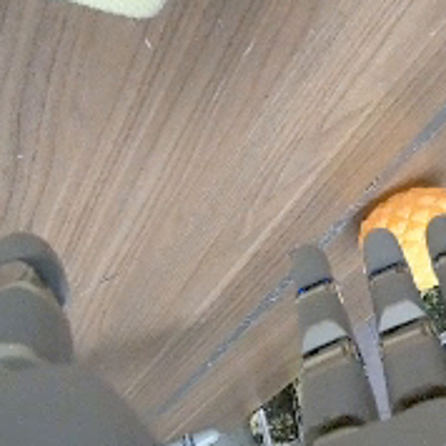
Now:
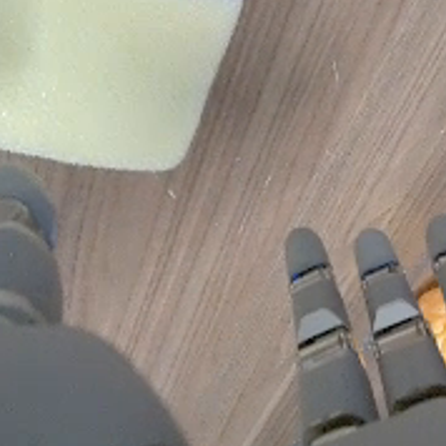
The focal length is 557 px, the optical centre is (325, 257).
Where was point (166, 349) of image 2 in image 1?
[133, 199]
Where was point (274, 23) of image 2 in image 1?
out of view
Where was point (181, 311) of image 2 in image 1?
[150, 166]
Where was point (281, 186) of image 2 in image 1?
[262, 58]
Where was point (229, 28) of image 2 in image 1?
out of view
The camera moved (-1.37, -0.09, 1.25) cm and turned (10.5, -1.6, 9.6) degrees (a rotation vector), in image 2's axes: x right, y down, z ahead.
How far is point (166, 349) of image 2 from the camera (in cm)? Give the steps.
Match in image 1: (133, 199)
Lens distortion: small, but non-square pixels can throw off triangulation
Depth by eye ≈ 35.5 cm
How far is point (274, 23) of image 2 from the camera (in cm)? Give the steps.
Match in image 1: out of view, so can't triangulate
Depth by eye ≈ 23.7 cm
